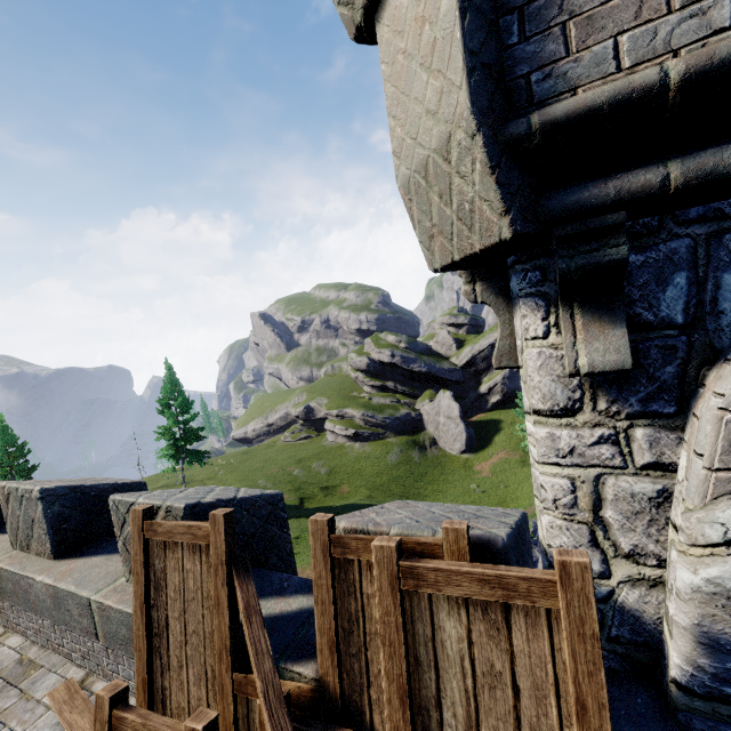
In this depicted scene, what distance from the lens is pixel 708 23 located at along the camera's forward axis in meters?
1.49

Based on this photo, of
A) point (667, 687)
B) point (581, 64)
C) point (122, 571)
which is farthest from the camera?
point (122, 571)

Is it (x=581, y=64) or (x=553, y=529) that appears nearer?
(x=581, y=64)

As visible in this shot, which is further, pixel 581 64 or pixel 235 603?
pixel 235 603

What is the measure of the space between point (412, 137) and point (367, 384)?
193 ft

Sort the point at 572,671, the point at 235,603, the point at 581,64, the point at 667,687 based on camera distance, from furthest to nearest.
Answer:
the point at 235,603 > the point at 667,687 > the point at 572,671 > the point at 581,64

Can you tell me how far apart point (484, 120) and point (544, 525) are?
101 inches

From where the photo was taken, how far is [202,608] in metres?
3.03

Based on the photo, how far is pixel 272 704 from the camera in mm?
2314

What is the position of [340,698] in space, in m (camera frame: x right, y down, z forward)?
(-0.17, 2.27, 2.49)

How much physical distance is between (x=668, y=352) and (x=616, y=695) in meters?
2.14

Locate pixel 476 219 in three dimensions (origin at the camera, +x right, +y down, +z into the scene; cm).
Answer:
(62, -81, 204)

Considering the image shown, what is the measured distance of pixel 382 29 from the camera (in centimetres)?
242

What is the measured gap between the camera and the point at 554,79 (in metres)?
1.74

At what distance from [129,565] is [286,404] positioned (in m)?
65.5

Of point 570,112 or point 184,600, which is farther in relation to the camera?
point 184,600

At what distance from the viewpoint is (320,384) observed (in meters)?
69.4

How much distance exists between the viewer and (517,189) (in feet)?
6.12

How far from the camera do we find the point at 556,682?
6.23 ft

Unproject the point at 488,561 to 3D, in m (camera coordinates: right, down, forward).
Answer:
(0.78, 1.24, 2.31)

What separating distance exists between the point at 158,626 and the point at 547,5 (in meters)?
5.02

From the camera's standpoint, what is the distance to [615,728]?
2104mm

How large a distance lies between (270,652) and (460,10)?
3.92 m
